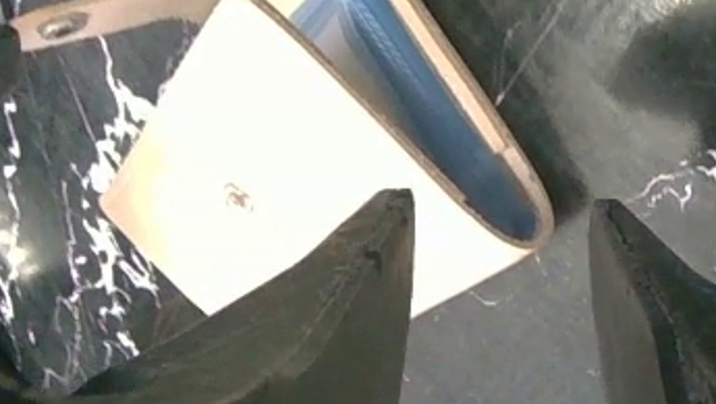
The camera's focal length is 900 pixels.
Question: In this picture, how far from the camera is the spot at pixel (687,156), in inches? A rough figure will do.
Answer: 6 inches

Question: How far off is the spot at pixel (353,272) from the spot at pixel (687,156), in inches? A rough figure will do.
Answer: 3 inches

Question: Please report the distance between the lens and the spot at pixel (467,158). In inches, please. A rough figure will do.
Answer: 7 inches

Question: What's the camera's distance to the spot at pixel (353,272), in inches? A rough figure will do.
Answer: 4 inches

